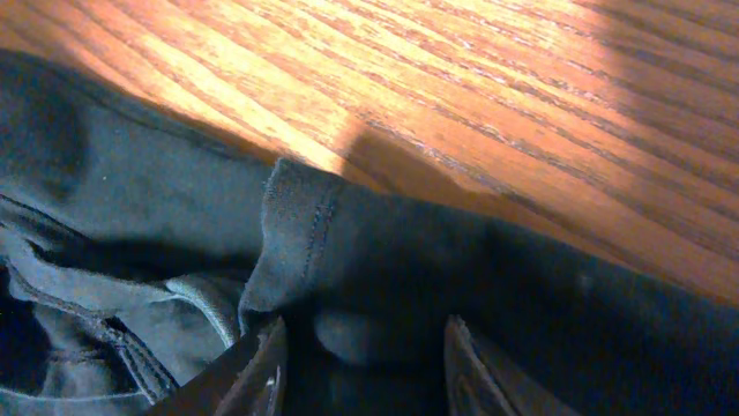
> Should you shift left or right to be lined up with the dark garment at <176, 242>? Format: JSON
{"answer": "left"}
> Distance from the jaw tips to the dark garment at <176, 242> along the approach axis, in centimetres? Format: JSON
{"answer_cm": 2.7}
